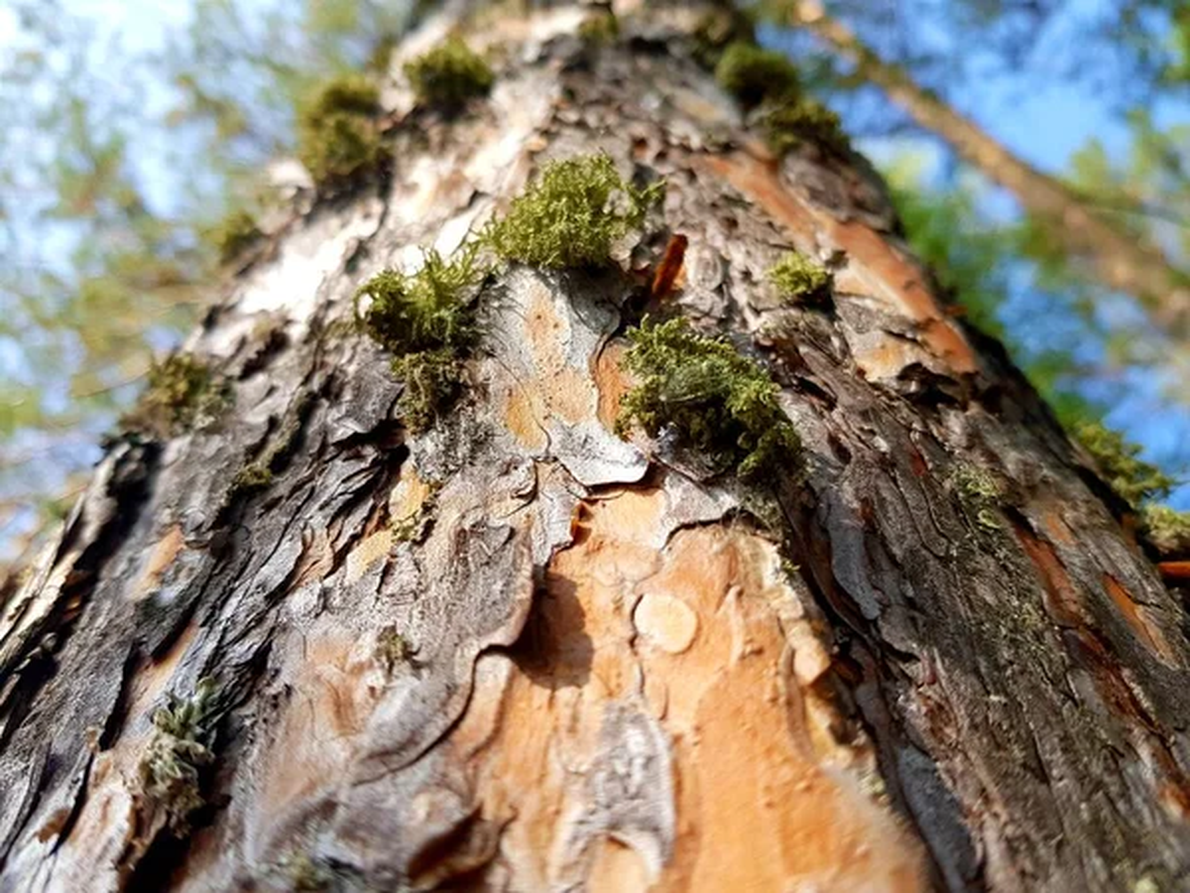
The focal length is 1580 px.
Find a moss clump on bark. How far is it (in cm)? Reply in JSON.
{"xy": [707, 399], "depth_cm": 30.3}
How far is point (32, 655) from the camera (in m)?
0.320
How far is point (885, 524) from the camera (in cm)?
31.0
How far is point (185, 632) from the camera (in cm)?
30.6
